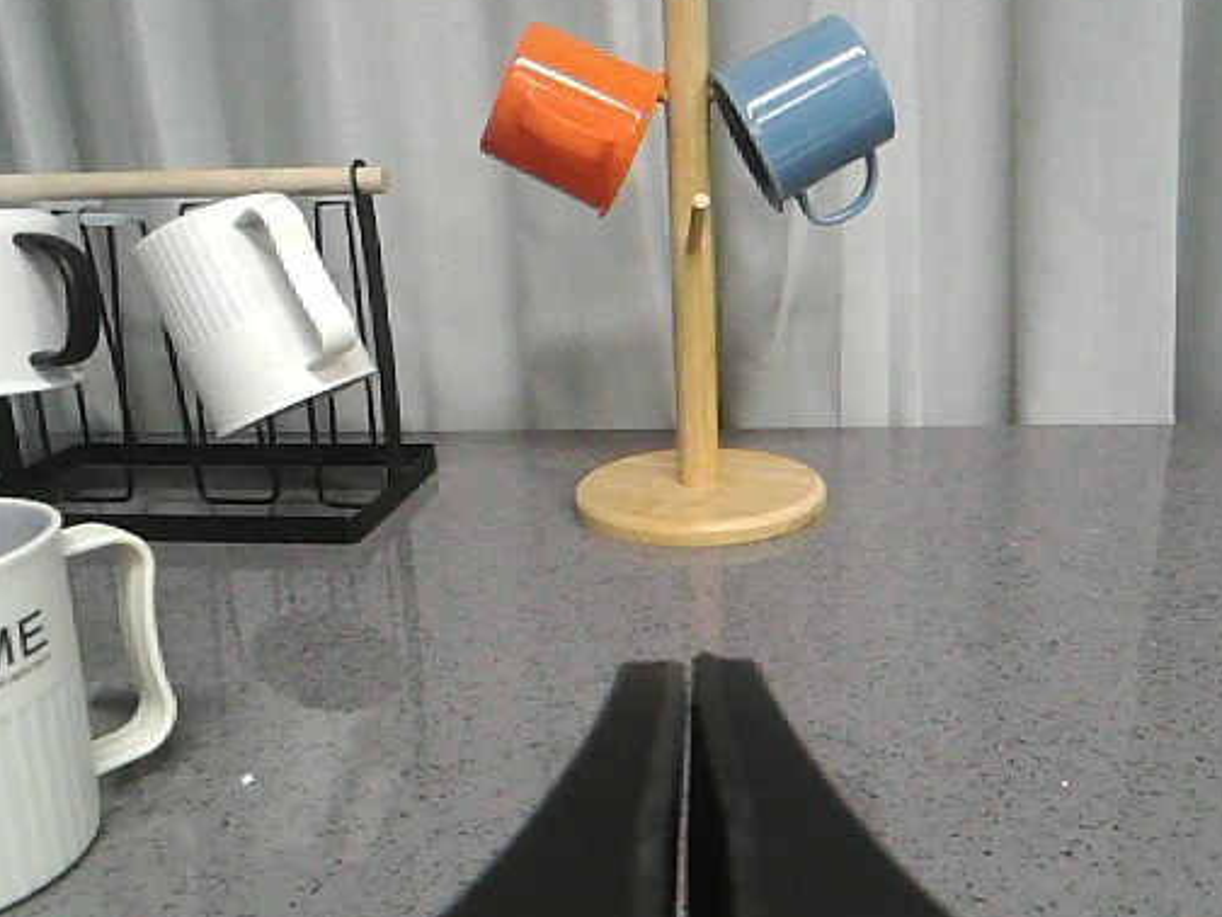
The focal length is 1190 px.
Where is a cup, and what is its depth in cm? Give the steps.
Position in the image: (8, 760)
Edge pixels: (46, 505), (46, 884)
Apparent size = 884 − 505 = 379 px
Real size ≈ 10.5 cm
Depth = focal length × real size / apparent size = 1190 × 10.5 / 379 = 33.0 cm
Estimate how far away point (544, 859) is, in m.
0.08
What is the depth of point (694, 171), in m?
0.58
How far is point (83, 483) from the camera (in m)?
0.68
